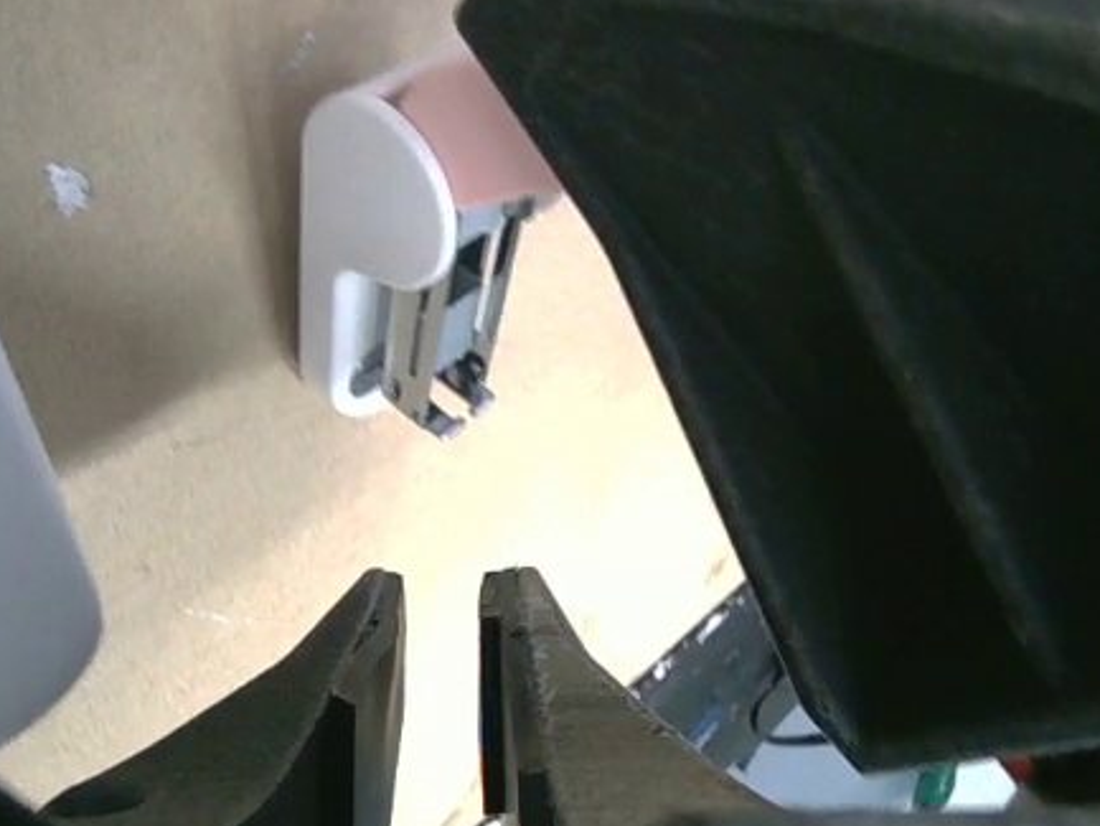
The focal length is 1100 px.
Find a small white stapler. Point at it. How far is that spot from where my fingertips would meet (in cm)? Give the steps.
Where the fingertips would meet: at (456, 592), depth ≈ 14.8 cm
Small white stapler: at (428, 174), depth ≈ 13.0 cm
Ahead = object depth - fingertip depth = 13.0 - 14.8 = -1.8 cm
Right of the fingertips ≈ -0.3 cm
Down from the fingertips ≈ -5.3 cm
Straight-line distance = sqrt(ahead^2 + right^2 + down^2) = sqrt((-1.8)^2 + (-0.3)^2 + (-5.3)^2) = 5.6 cm
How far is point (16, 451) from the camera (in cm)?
9.1
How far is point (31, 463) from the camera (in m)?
0.092
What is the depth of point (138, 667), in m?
0.182
